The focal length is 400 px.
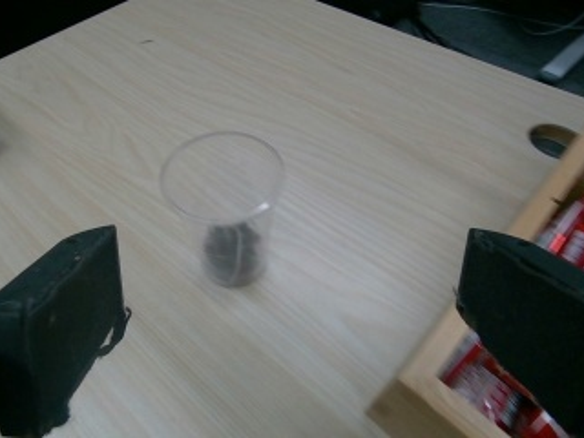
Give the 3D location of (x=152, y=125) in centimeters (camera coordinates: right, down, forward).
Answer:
(-13.9, -9.3, 38.2)

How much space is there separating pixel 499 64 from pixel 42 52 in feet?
5.28

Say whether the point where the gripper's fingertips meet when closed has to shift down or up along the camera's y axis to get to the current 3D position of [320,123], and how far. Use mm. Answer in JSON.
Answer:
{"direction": "up", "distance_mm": 100}

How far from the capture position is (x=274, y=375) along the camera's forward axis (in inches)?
9.78

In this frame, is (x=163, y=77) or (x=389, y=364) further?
(x=163, y=77)

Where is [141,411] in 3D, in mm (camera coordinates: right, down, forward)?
(-91, 116, 230)

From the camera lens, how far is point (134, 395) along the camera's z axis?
0.23m

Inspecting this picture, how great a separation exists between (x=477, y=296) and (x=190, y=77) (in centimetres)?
41.2

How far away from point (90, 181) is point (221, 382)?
211 millimetres

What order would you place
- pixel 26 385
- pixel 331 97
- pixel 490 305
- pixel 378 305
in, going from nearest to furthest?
pixel 26 385 → pixel 490 305 → pixel 378 305 → pixel 331 97

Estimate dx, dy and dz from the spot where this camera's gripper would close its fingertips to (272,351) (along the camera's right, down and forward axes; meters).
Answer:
(-0.011, 0.079, 0.145)

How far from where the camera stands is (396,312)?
0.28 m

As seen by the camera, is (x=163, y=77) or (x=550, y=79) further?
(x=550, y=79)

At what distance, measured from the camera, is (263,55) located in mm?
461

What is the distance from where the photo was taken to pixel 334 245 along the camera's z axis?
30.9 cm

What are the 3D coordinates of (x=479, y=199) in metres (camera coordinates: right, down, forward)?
(0.154, -0.016, 0.345)

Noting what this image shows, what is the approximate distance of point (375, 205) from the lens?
335 mm

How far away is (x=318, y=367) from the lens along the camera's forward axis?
25.3 centimetres

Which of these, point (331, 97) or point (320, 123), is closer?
point (320, 123)

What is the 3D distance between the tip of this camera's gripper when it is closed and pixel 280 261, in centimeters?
18.7

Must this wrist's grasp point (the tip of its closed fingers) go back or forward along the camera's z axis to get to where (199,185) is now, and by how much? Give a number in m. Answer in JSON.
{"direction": "forward", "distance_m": 0.135}

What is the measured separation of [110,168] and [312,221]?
0.19 m

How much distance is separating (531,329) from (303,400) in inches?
7.54

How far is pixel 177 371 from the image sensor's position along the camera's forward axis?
0.24 m

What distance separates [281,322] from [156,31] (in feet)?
1.35

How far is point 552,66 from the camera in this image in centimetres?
151.1

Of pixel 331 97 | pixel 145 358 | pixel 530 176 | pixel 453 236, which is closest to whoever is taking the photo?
pixel 145 358
